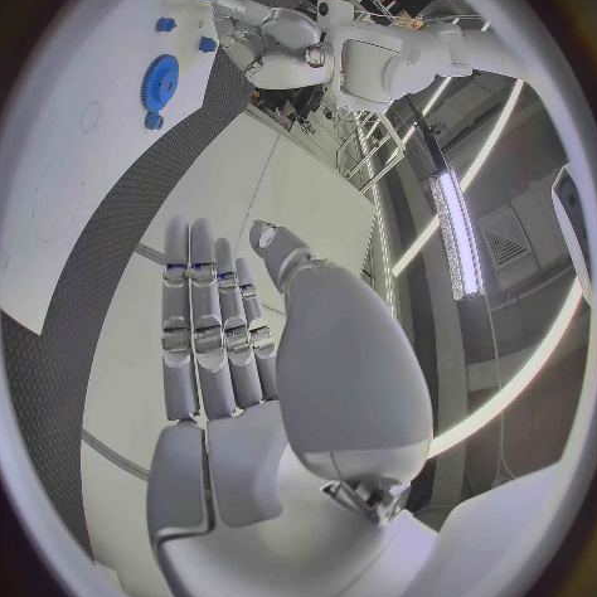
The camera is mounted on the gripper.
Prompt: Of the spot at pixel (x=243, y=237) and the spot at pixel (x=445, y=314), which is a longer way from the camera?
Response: spot at pixel (x=445, y=314)

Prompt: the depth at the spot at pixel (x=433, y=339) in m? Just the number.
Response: 1.88

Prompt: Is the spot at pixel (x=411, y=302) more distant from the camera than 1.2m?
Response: Yes.

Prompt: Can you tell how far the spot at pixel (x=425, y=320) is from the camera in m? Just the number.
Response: 2.04

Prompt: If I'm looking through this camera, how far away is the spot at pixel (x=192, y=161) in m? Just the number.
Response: 0.31

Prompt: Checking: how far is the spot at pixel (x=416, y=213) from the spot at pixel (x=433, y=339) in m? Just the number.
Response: 1.62

